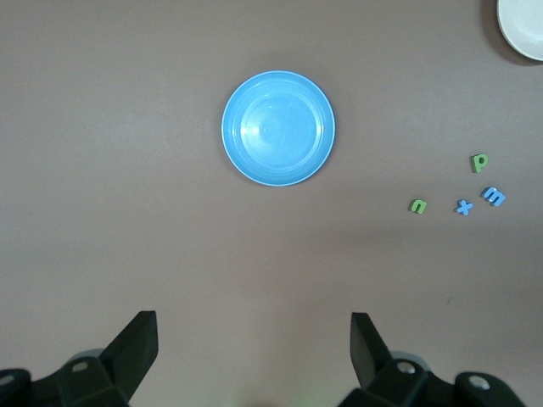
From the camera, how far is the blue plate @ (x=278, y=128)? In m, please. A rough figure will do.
Maybe 0.59 m.
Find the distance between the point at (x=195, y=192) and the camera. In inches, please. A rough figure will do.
It's 24 in away.
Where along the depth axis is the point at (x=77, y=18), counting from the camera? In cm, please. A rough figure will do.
It's about 57 cm away.
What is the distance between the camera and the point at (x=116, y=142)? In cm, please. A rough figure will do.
Around 61 cm.
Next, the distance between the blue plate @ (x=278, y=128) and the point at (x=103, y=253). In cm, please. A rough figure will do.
Around 42 cm.
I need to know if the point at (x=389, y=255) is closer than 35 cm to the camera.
no
